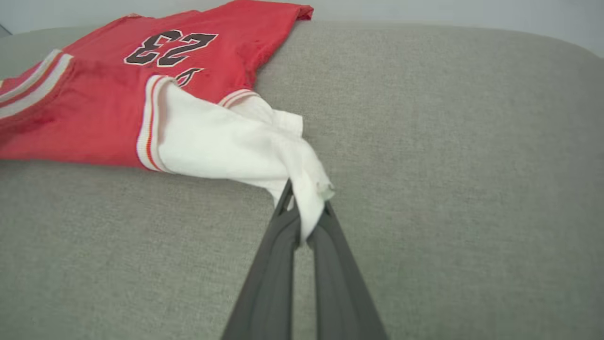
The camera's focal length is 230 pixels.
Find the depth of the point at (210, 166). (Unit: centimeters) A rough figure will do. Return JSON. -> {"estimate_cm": 15}
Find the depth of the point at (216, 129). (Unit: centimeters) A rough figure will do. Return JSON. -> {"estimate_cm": 15}
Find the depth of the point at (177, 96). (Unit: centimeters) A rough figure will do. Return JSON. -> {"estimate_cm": 17}
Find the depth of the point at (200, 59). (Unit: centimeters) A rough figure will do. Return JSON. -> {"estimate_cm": 26}
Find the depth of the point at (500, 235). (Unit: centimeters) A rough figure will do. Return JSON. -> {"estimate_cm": 15}
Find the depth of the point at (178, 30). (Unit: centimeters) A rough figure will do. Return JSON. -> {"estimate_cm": 31}
